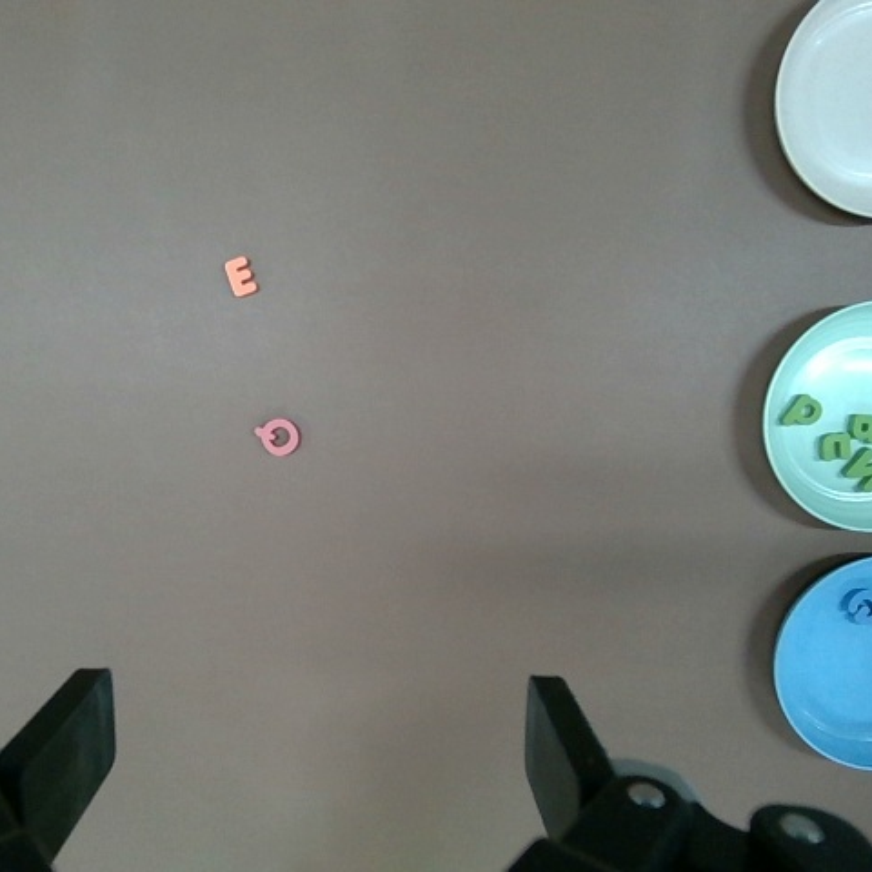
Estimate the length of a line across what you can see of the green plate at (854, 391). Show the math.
Real size ~ 19.0 cm
Edge pixels: (852, 307), (852, 529)
Size in the image = 529 - 307 = 222 px
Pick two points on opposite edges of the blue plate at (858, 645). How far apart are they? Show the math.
Real size ~ 19.0 cm
Edge pixels: (857, 560), (857, 767)
Size in the image = 767 - 560 = 207 px
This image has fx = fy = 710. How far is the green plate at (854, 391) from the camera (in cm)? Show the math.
Distance from the camera = focal length * real size / size in the image = 710 * 19.0 / 222 = 60.8 cm
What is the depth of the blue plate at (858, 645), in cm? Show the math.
Distance from the camera = focal length * real size / size in the image = 710 * 19.0 / 207 = 65.2 cm
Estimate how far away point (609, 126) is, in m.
0.60
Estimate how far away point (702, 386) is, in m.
0.62
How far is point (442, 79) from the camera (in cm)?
59.8
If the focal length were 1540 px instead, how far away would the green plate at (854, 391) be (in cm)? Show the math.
Distance from the camera = focal length * real size / size in the image = 1540 * 19.0 / 222 = 131.8 cm
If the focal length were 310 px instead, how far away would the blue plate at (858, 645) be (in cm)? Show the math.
Distance from the camera = focal length * real size / size in the image = 310 * 19.0 / 207 = 28.5 cm
